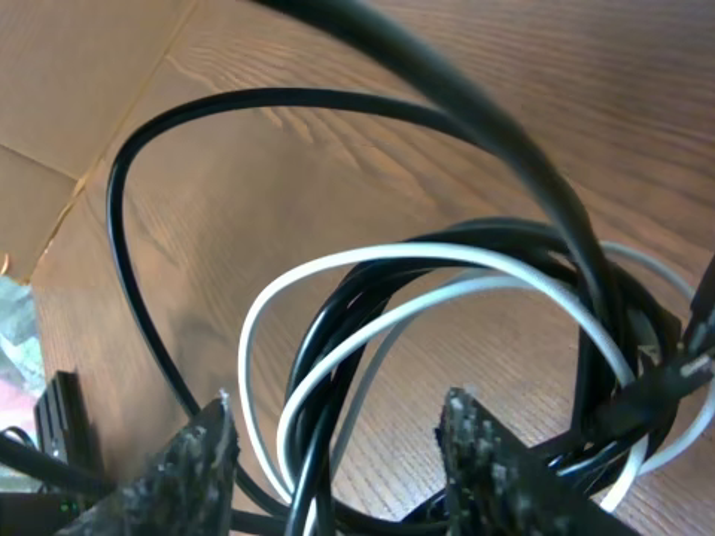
Along the camera's viewing axis, the surface at (122, 209) is 25.8 inches out.
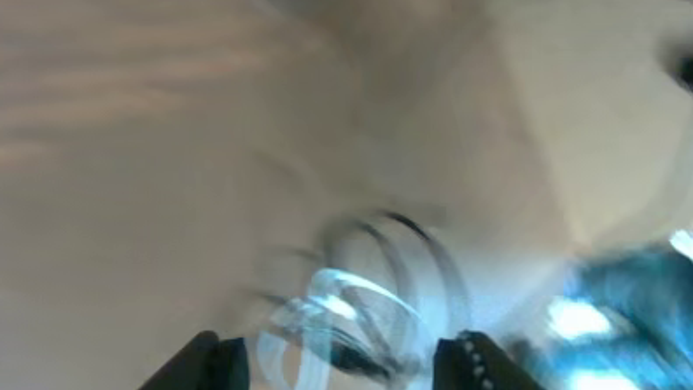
Along the camera's viewing axis, the surface at (587, 51) is 32.8 inches out.
